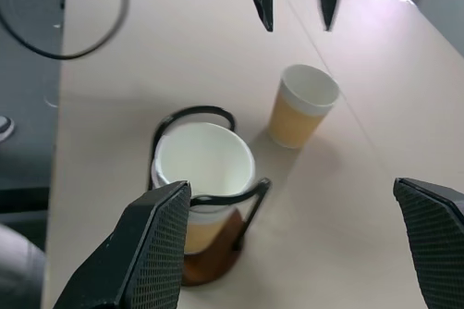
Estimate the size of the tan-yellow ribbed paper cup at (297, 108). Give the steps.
Actual size ≈ 10.1 cm
Opposite edges: (280, 144), (318, 69)
Size in the image = √((318 - 280)² + (144 - 69)²) = 84 px
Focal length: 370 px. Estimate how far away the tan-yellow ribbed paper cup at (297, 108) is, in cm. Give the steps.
Distance = focal length × actual size / size in the image = 370 × 10.1 / 84 = 44.5 cm
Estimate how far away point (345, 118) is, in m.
0.53
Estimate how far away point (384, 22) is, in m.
0.81
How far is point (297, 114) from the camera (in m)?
0.40
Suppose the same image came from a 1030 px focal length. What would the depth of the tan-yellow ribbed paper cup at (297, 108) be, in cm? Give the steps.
Distance = focal length × actual size / size in the image = 1030 × 10.1 / 84 = 123.8 cm
